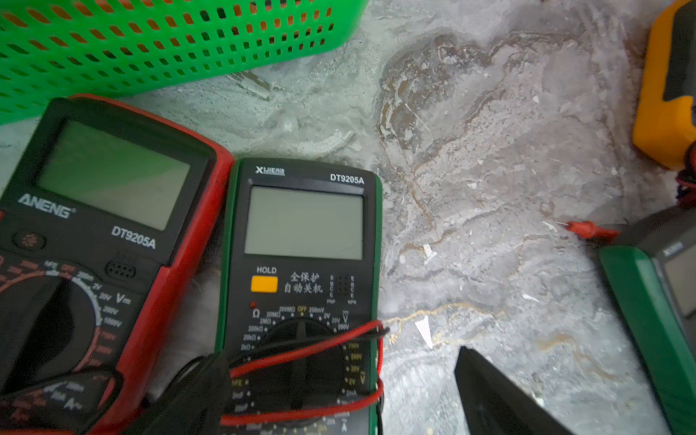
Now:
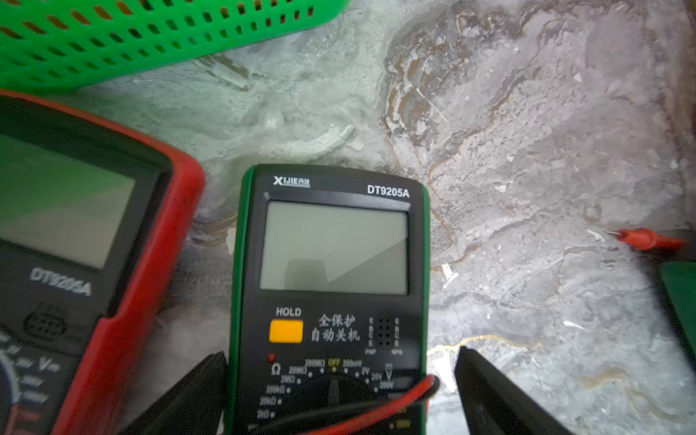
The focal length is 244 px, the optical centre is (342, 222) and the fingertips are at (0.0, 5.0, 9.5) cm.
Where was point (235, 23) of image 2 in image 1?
[265, 49]
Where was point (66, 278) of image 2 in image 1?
[137, 235]
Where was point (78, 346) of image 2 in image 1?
[145, 286]
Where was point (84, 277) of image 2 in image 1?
[150, 235]
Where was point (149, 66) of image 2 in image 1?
[193, 78]
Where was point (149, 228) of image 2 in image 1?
[199, 201]
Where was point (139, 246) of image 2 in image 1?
[192, 213]
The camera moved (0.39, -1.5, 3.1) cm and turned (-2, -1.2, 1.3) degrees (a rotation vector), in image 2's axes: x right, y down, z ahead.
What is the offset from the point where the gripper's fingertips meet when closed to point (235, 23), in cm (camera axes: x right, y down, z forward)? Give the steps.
In image 1: (265, 49)
Lens distortion: small
Without the rotation = (265, 49) rotated by (2, 1.2, -1.3) degrees = (265, 39)
Disparity in x = 265 - 235 = 30 px
Pixels from centre = 265 - 342 = -77 px
Depth = (focal length * move right - pixels from centre * move ahead) / disparity = (244 * 0.39 - (-77) * 3.1) / 30 = (95.16 - (-238.7)) / 30 = 333.86 / 30 = 11.1 cm
Right of the camera ~ -4.8 cm
Down from the camera ~ -8.5 cm
Offset = (right, down, depth) - fingertips = (-4.8, -8.5, 11.1) - (0.0, 5.0, 9.5) = (-4.8, -13.5, 1.6) cm
Would closing now pinch that exact spot? no
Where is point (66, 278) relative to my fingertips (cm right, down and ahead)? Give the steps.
In image 1: (137, 235)
Lens distortion: small
Without the rotation = (137, 235) rotated by (2, 1.2, -1.3) degrees = (146, 231)
Disparity in x = 146 - 66 = 80 px
Pixels from centre = 146 - 342 = -196 px
Depth = (focal length * move right - pixels from centre * move ahead) / disparity = (244 * 0.39 - (-196) * 3.1) / 80 = (95.16 - (-607.6)) / 80 = 702.76 / 80 = 8.8 cm
Right of the camera = (x - centre x) * depth / focal length = (66 - 342) * 8.8 / 244 = -10.0 cm
Down from the camera = (y - centre y) * depth / focal length = (278 - 222) * 8.8 / 244 = 2.0 cm
Offset = (right, down, depth) - fingertips = (-10.0, 2.0, 8.8) - (0.0, 5.0, 9.5) = (-10.0, -3.0, -0.7) cm
Would closing now pinch that exact spot? no
